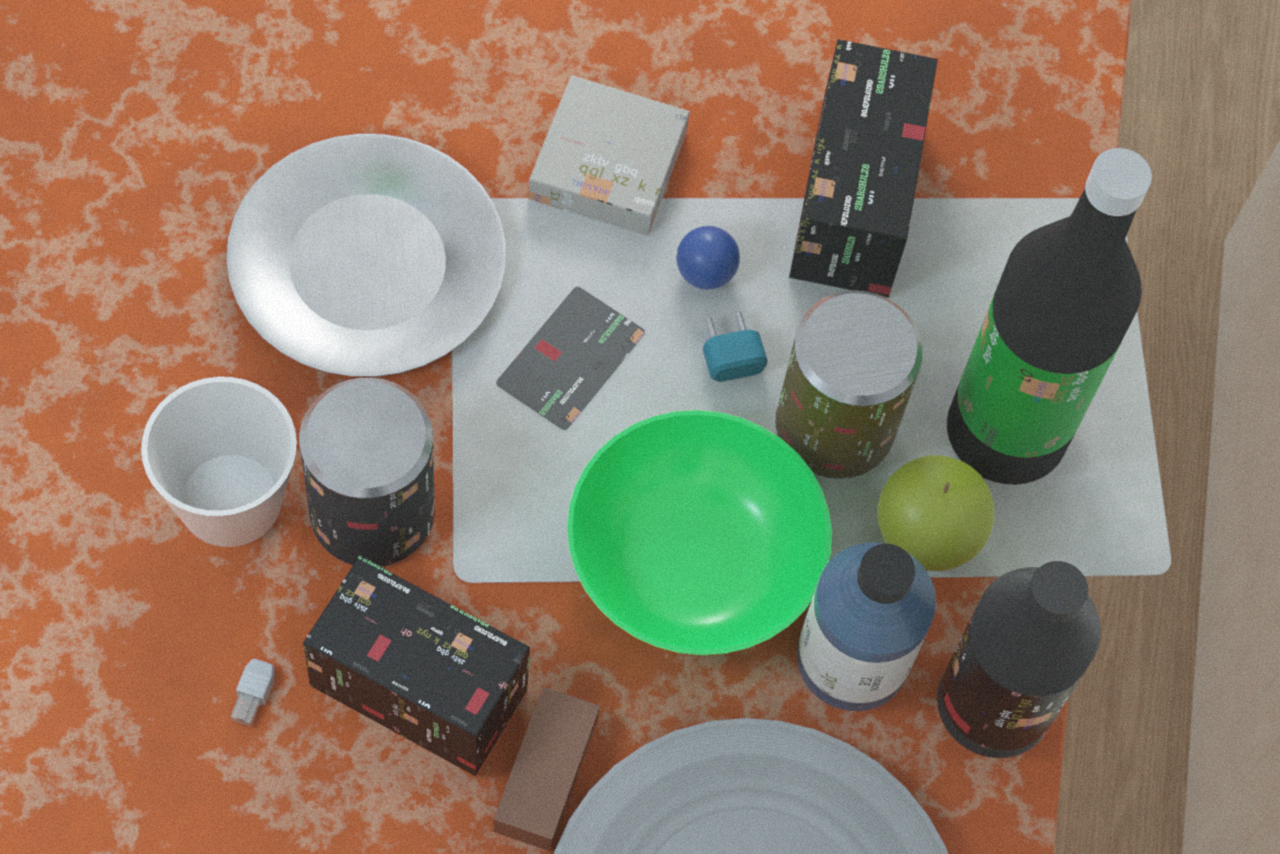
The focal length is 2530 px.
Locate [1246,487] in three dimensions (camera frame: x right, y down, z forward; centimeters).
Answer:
(53.9, 5.4, 225.2)

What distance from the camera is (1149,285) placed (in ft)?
8.22

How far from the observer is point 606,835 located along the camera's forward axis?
141.7 centimetres

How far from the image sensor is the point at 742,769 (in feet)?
4.73

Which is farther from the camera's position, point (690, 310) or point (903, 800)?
point (690, 310)

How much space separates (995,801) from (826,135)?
1.361 feet

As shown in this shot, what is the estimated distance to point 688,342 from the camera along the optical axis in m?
1.57

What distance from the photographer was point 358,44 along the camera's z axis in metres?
1.65

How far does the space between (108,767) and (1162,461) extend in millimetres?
1286

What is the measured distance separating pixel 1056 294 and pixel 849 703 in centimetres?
27.3

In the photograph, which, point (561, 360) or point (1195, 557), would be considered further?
point (1195, 557)

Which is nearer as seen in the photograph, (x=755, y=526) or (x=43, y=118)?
(x=755, y=526)

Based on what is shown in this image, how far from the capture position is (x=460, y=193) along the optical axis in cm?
158.9

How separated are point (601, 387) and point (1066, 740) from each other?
0.90 metres

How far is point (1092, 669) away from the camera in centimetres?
232.7

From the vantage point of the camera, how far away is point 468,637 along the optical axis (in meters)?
1.40

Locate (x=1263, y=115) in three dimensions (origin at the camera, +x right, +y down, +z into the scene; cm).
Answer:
(64.0, -32.0, 260.1)
